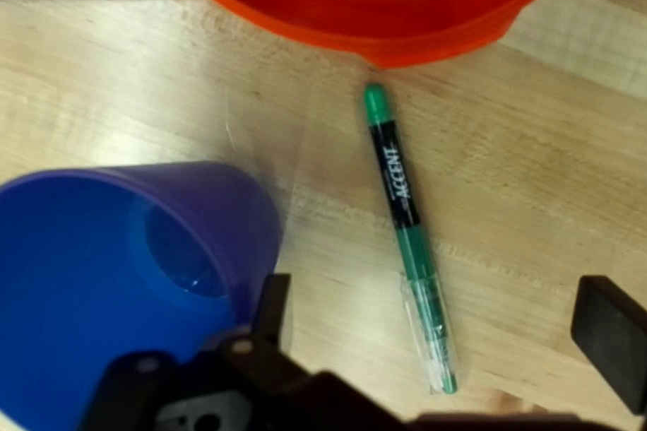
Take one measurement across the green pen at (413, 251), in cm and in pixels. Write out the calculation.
Actual size ≈ 13.1 cm
Endpoints: (377, 83), (444, 393)
Apparent size = sqrt((444 - 377)^2 + (393 - 83)^2) = 317 px
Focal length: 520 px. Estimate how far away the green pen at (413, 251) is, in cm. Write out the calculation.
Depth = focal length * actual size / apparent size = 520 * 13.1 / 317 = 21.5 cm
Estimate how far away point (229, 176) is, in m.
0.197
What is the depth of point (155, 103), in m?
0.215
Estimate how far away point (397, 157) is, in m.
0.198
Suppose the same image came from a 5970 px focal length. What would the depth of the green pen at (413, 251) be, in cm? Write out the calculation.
Depth = focal length * actual size / apparent size = 5970 * 13.1 / 317 = 246.7 cm
